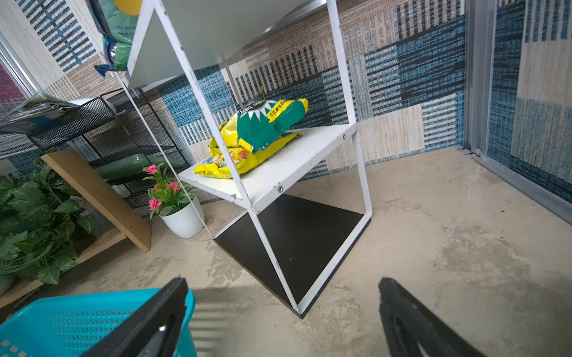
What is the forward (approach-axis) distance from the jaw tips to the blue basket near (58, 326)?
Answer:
Around 4.5 inches.
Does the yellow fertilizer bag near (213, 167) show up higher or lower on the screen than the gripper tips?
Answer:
Higher.
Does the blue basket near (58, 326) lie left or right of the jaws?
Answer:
Left.
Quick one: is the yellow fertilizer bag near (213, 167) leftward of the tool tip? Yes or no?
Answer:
Yes.
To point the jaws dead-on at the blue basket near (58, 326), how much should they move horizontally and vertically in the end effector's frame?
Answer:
Left: 13.7 inches; down: 9.6 inches.
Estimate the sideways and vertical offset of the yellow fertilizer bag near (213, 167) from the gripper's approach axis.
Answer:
Left: 4.0 inches; down: 1.1 inches.
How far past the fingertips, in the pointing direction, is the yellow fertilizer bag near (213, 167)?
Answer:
Around 7.7 inches.
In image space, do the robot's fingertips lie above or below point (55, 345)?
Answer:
Above.
